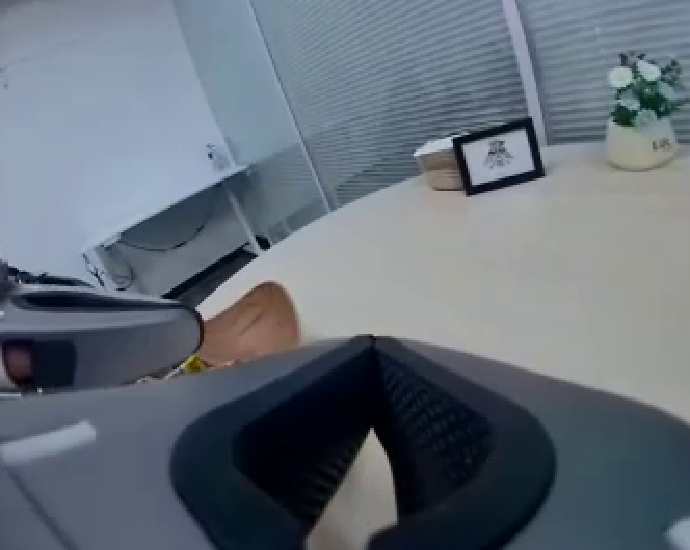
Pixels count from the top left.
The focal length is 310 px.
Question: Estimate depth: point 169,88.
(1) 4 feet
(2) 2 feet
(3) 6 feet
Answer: (3) 6 feet

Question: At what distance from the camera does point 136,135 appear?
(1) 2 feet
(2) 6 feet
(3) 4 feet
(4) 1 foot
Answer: (2) 6 feet

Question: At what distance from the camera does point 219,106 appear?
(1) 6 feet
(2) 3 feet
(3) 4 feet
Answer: (1) 6 feet

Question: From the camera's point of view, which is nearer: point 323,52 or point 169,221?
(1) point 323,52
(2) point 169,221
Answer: (1) point 323,52

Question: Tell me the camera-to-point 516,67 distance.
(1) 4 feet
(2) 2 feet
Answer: (2) 2 feet

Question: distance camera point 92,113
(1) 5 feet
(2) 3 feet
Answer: (1) 5 feet

